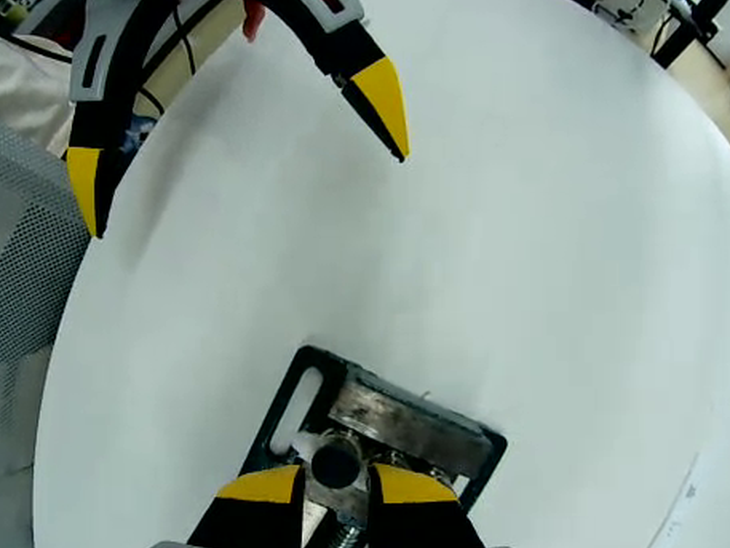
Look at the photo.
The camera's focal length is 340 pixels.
<question>What's the distance from my viewpoint to the surface at 264,192? Reply in plain English.</question>
<answer>Maybe 0.202 metres.</answer>
<question>camera to the surface at 438,349 distance pls
Reply in plain English.</question>
<answer>It's 0.187 metres away.</answer>
<question>How far does the surface at 507,147 lie from the point of view of this shot? Reply in plain English.</question>
<answer>Somewhere near 0.212 metres.</answer>
<question>distance from camera to the surface at 574,104? Reply in plain English.</question>
<answer>Approximately 0.224 metres.</answer>
<question>How far away from the viewer does the surface at 385,130 sit? Reply in plain English.</question>
<answer>Roughly 0.146 metres.</answer>
<question>What's the distance from my viewpoint to the surface at 572,208? Reply in plain English.</question>
<answer>0.206 metres.</answer>
